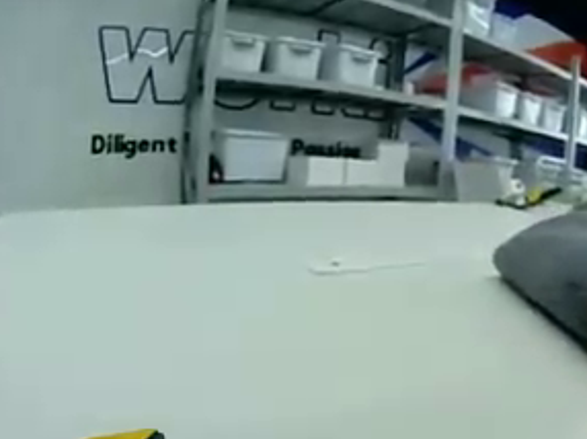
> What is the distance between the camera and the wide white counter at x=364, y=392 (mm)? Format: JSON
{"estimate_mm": 196}
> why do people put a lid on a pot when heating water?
A lid traps heat and steam, so the water boils sooner.
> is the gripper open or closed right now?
I can't tell, since not enough of the gripper is in view.
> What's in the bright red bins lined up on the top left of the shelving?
The bins there are white rather than red, and I can't see what's inside them.
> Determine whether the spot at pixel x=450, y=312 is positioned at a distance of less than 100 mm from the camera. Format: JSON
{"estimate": false}
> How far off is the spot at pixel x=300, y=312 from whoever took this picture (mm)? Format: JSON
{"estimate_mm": 310}
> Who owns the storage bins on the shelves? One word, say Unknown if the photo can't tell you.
Unknown
